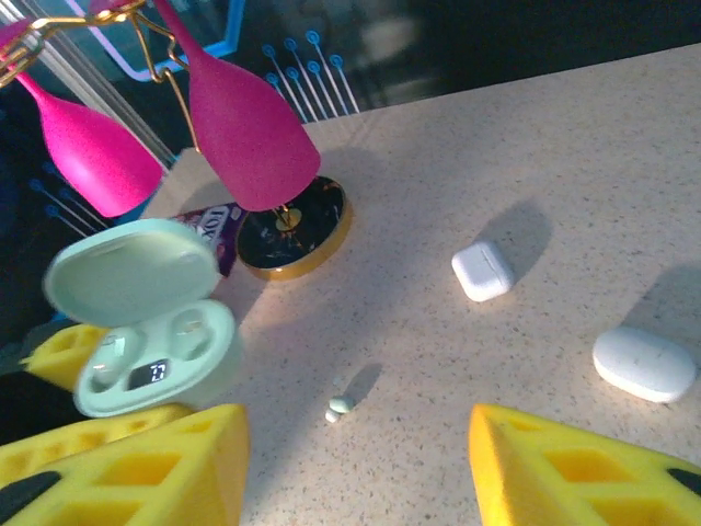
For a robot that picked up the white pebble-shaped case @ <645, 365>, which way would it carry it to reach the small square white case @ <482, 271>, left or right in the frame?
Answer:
left
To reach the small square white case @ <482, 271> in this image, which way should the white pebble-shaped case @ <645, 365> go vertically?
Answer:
up
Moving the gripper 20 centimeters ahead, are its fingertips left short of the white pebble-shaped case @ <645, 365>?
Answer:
nope
